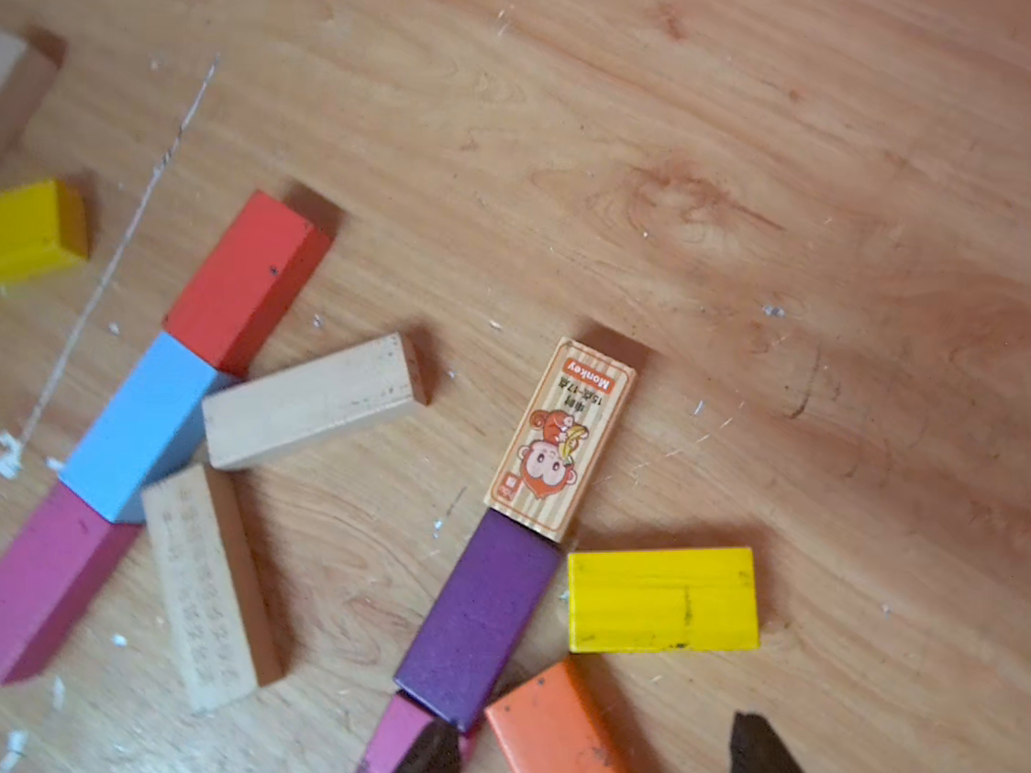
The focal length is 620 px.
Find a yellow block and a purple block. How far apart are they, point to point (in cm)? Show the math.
Yellow block: pixel (648, 601), depth: about 19.8 cm
Purple block: pixel (508, 563), depth: about 20.4 cm
Offset in the image plane: about 4.7 cm
Depth offset = 20.4 - 19.8 = 0.6 cm
Total distance = sqrt(offset in the image plane^2 + depth offset^2) = sqrt(4.7^2 + 0.6^2) = 4.7 cm
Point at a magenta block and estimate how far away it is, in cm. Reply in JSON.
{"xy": [43, 582], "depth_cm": 21.6}
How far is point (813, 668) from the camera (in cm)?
20.3
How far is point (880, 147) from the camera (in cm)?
23.5
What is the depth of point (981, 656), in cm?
19.8
